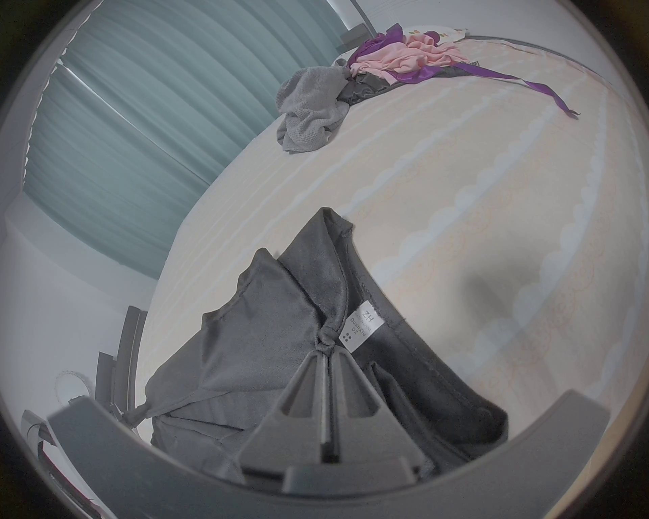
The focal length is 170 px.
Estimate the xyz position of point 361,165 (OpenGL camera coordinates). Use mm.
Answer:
(44, 112, -188)

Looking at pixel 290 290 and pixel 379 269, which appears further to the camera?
pixel 290 290

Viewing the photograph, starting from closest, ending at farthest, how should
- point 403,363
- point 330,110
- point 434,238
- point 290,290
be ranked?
point 403,363
point 434,238
point 290,290
point 330,110

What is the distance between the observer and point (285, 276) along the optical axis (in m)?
0.152

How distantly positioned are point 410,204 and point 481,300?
3.50 inches

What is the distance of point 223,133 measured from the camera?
107.4cm

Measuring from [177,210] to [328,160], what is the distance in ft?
6.121

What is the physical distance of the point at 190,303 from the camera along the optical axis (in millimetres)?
306

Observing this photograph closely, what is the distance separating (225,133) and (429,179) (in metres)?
1.591

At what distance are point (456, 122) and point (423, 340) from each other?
0.230 m

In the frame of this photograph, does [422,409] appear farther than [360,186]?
No

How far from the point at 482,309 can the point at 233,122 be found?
5.454 feet

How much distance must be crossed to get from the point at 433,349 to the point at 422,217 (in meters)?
0.092

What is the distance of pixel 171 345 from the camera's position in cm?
30.2

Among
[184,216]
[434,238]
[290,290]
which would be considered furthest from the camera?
[184,216]

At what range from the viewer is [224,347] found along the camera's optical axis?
0.159 metres

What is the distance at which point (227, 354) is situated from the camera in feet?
0.498

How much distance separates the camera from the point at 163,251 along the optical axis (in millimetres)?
1616

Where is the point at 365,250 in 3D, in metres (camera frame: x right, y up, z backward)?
(0.033, 0.008, -0.137)

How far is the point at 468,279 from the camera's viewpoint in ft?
0.282

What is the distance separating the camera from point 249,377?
0.122 meters

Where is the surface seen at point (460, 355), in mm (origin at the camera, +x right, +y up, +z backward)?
(73, -51, -72)

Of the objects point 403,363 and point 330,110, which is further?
point 330,110
